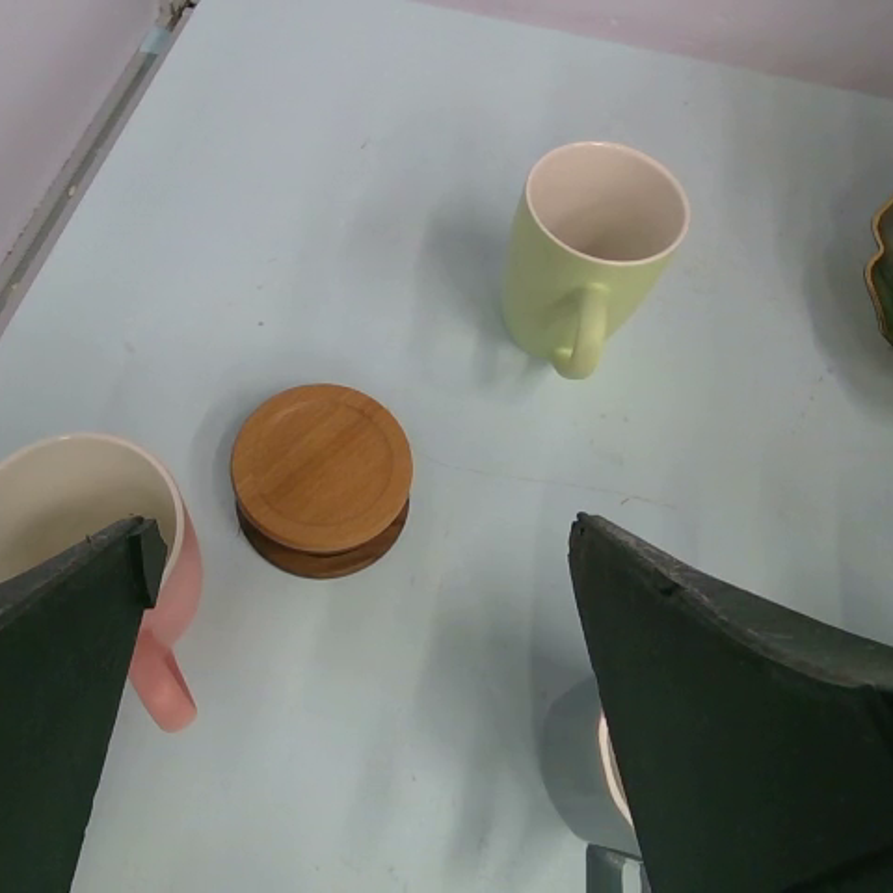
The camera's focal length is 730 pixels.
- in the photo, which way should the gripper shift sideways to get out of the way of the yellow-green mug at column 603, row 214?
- left
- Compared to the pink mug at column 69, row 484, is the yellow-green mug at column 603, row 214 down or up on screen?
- up
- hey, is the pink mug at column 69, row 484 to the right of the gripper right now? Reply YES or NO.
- NO
